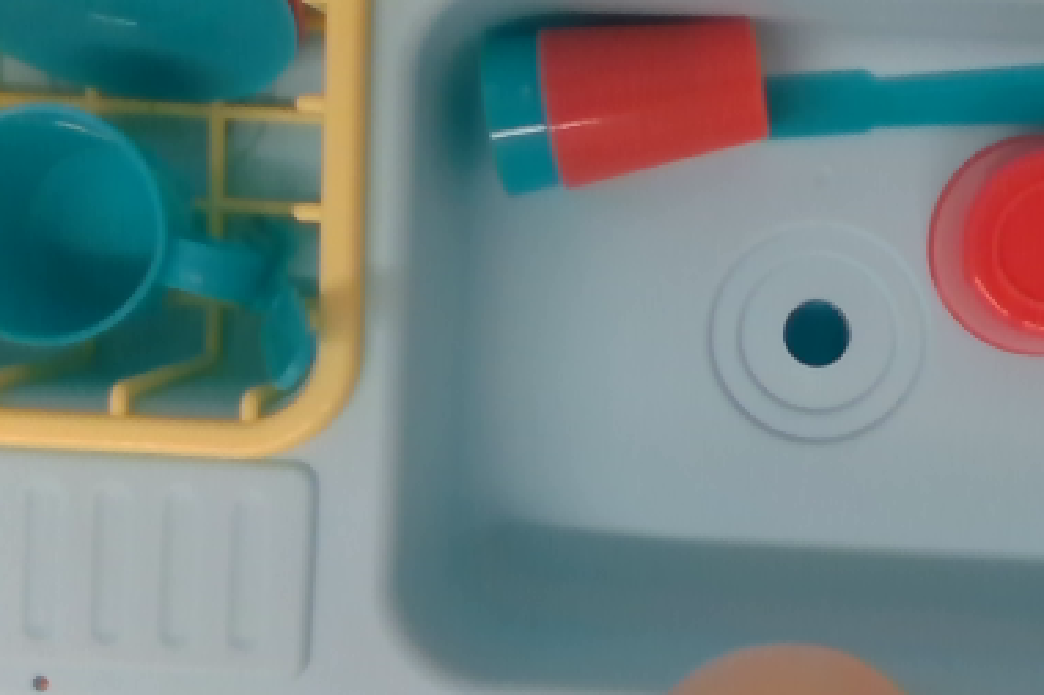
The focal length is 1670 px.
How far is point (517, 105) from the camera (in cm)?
41.0
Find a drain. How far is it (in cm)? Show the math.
Location: (820, 314)
Edge pixels: (818, 226), (818, 438)
Size in pixels = 438 - 226 = 212 px
Actual size ~ 5.8 cm
Distance from the camera = focal length * actual size / size in pixels = 1670 * 5.8 / 212 = 45.7 cm
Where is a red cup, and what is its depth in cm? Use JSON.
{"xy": [1039, 221], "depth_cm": 40.6}
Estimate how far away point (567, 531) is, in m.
0.46
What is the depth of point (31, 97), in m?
0.45
